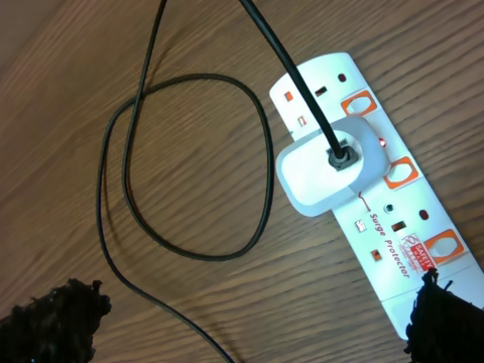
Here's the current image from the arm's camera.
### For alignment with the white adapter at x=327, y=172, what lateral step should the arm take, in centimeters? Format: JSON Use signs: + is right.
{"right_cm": 4.2}

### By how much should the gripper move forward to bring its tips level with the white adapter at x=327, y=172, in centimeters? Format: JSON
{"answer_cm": 11.5}

